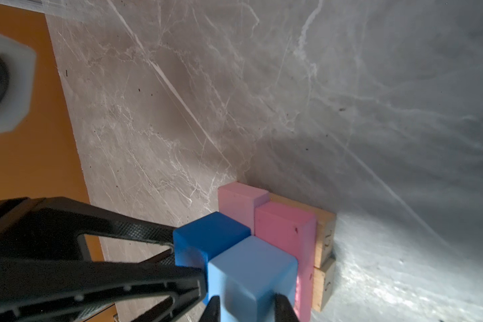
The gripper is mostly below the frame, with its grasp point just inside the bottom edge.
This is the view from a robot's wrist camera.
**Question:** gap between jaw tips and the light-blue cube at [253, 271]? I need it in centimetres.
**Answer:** 1.4 centimeters.

